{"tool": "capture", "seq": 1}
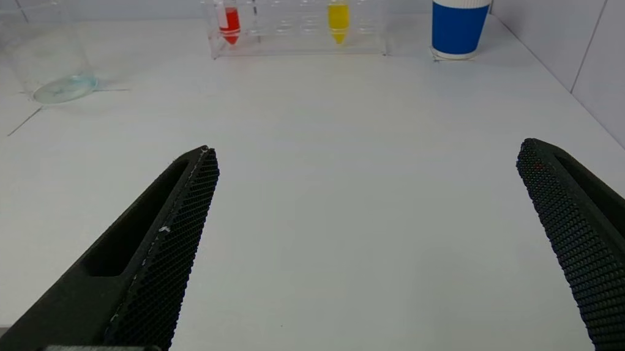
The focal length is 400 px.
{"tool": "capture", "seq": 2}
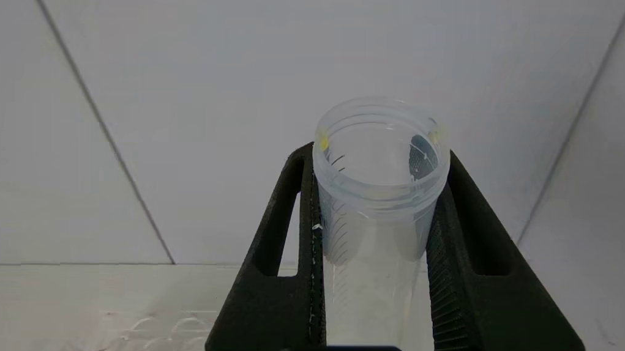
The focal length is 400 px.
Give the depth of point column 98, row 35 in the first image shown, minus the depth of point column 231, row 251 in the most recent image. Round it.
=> 0.18 m
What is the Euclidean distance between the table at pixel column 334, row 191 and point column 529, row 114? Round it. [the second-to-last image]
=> 0.23 m
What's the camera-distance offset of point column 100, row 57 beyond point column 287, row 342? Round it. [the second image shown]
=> 0.21 m
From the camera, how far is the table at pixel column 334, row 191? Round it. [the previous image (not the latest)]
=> 0.32 m
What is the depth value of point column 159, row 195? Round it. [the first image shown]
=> 0.10 m
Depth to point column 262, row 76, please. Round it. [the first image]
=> 0.49 m
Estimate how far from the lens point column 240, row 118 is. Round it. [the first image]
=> 0.42 m
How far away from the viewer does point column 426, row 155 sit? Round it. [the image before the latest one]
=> 0.35 m
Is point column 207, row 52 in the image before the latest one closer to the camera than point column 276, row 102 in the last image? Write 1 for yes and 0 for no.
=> 0
